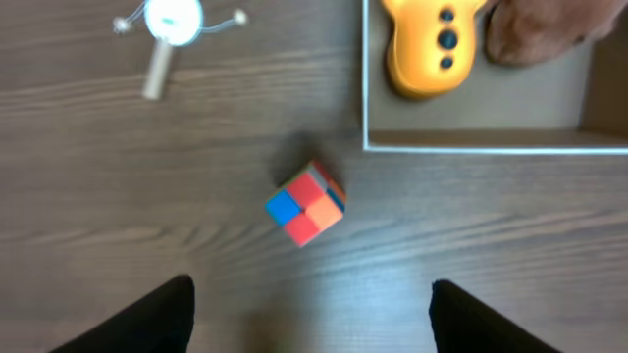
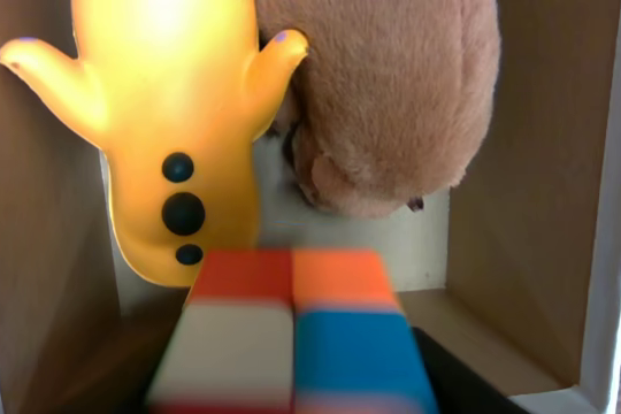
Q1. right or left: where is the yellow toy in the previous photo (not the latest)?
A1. right

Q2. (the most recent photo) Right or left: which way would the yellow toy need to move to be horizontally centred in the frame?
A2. right

